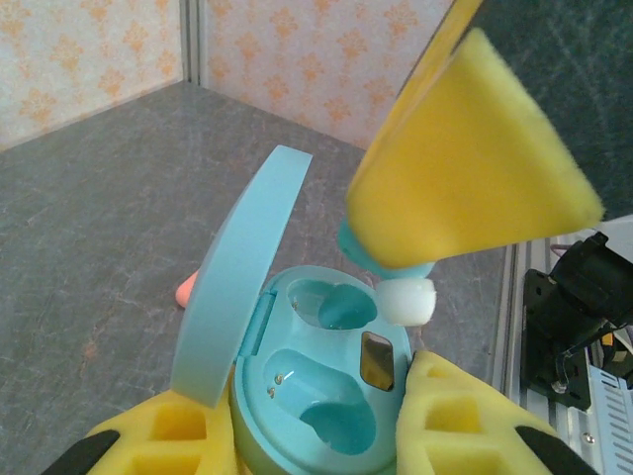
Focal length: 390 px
> Checking: how far is the spot at pixel x=543, y=425 from my camera right now? Tell me briefly.
It's about 2.5 inches away.
> I need the actual distance from the spot at pixel x=437, y=409 to the spot at pixel x=543, y=425, not the on-screen one. Tell me briefly.
~0.7 inches
> How far does the spot at pixel x=437, y=409 lie from the point of view of this shot? Tell me briefly.
The spot at pixel x=437, y=409 sits about 2.8 inches away.
